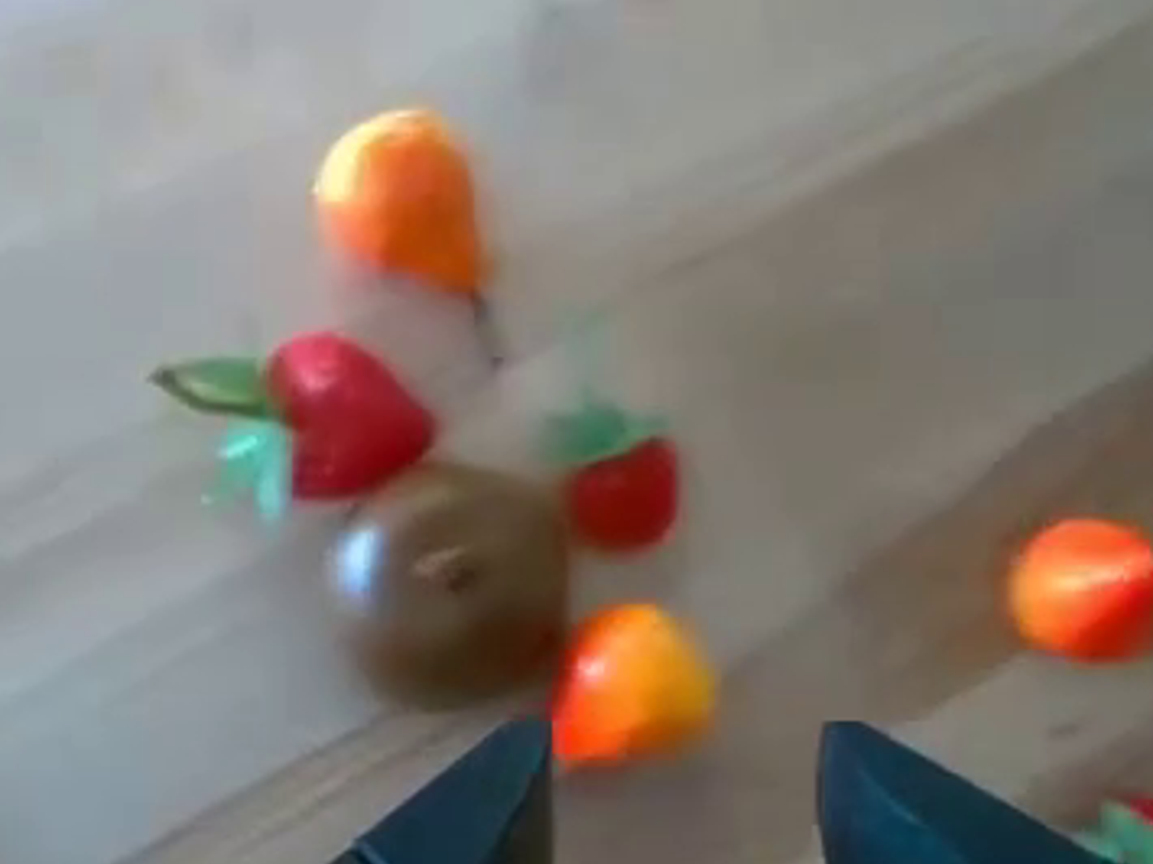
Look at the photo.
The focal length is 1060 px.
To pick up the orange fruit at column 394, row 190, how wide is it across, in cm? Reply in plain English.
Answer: Somewhere near 3.0 centimeters.
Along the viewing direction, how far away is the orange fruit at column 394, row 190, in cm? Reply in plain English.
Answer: That's 20.1 centimeters.
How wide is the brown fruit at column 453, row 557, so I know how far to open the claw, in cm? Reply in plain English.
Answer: Roughly 4.3 centimeters.
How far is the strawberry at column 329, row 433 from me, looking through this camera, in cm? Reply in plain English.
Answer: 19.9 centimeters from the camera.
